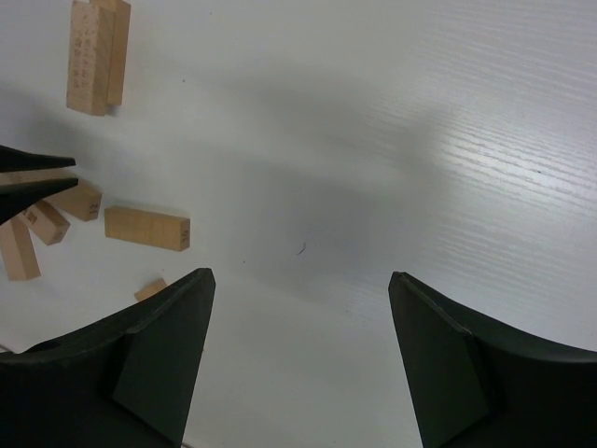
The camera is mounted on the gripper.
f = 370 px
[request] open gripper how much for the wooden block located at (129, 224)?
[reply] About 0.03 m
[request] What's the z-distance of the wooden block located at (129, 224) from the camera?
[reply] About 0.30 m
